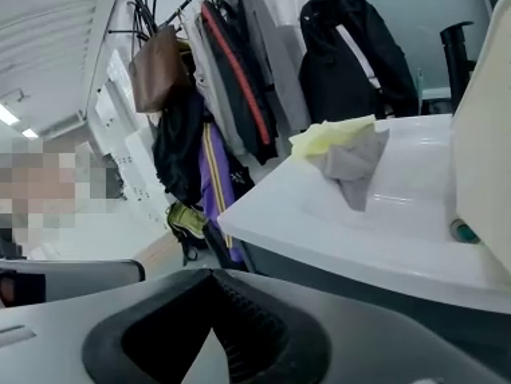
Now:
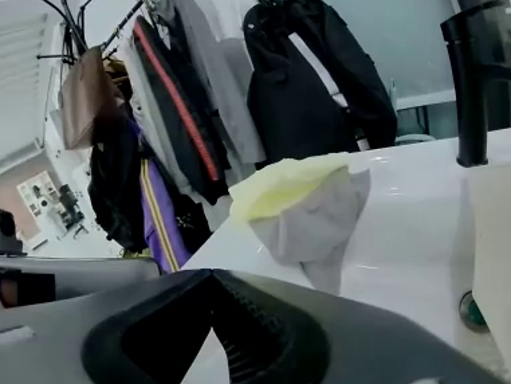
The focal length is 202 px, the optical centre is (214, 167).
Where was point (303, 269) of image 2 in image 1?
[341, 186]
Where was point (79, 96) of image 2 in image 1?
[155, 66]
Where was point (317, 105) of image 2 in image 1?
[356, 85]
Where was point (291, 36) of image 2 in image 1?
[338, 28]
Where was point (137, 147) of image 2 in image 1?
[203, 111]
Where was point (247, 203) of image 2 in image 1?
[303, 145]
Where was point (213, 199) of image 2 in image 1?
[263, 160]
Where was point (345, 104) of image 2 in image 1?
[378, 85]
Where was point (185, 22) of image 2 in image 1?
[248, 8]
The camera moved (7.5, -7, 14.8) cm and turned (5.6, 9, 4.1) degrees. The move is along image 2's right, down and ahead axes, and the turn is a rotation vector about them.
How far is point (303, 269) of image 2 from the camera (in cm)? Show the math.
In image 1: (341, 186)
Lens distortion: too large to triangulate
Depth by eye ≈ 23.7 cm
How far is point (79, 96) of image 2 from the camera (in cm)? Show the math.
In image 1: (155, 66)
Lens distortion: too large to triangulate
Depth by eye ≈ 59.9 cm
